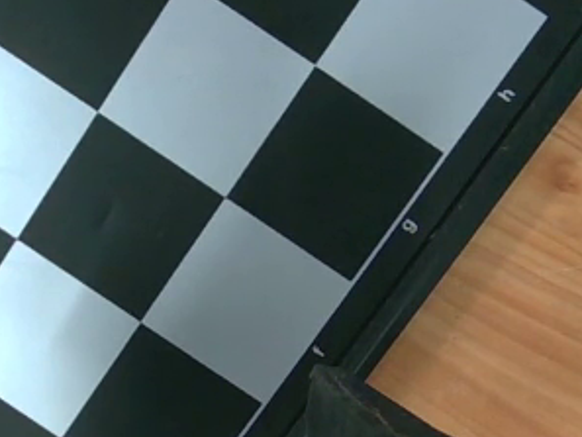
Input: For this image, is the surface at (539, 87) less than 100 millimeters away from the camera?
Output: Nope.
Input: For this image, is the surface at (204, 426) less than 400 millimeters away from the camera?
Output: Yep.
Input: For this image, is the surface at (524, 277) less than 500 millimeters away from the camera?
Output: Yep.
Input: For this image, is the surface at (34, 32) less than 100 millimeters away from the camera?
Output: Nope.
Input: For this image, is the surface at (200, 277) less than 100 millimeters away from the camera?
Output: Nope.
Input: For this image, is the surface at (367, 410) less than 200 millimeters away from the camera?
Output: Yep.
